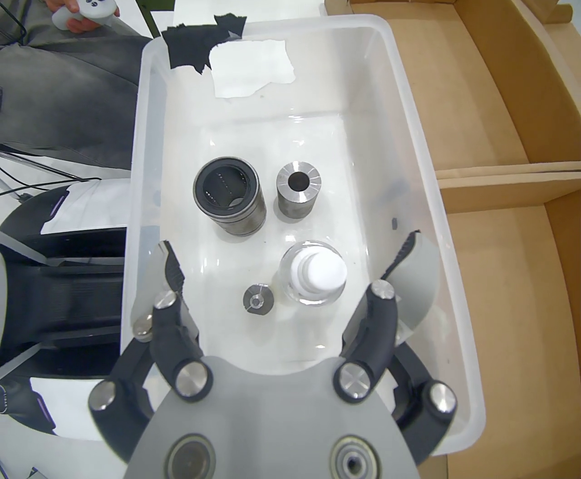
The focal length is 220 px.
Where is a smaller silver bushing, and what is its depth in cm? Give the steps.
Location: (299, 178)
Edge pixels: (277, 190), (319, 190)
Apparent span = 319 - 277 = 42 px
Real span ≈ 3.5 cm
Distance from the camera = focal length * real span / apparent span = 220 * 3.5 / 42 = 18.3 cm
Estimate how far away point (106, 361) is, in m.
0.458
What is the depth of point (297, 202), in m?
0.180
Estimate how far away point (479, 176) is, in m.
0.161
